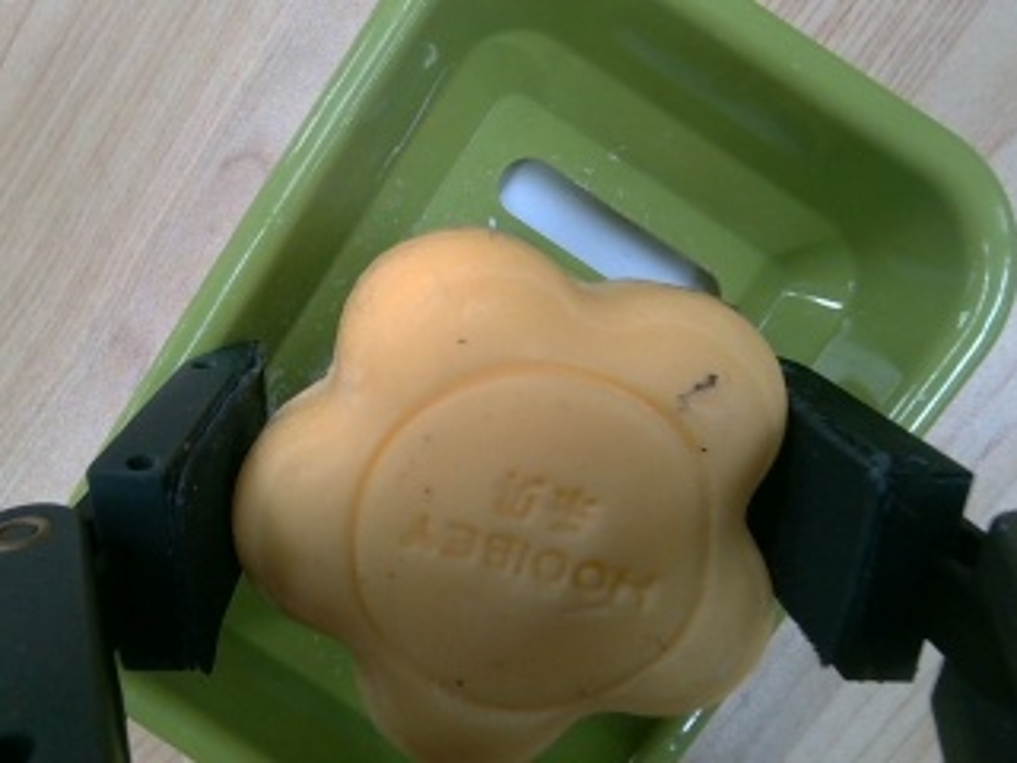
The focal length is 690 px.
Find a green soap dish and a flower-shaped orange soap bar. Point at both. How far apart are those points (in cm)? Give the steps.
Green soap dish: at (780, 173), depth ≈ 10.2 cm
Flower-shaped orange soap bar: at (497, 484), depth ≈ 6.2 cm
Difference in the image plane ≈ 6.2 cm
Depth difference = 10.2 - 6.2 = 4.0 cm
Distance = sqrt(difference in the image plane^2 + depth difference^2) = sqrt(6.2^2 + 4.0^2) = 7.4 cm
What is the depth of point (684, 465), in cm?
6.3
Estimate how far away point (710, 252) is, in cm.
11.1
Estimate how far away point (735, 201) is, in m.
0.108
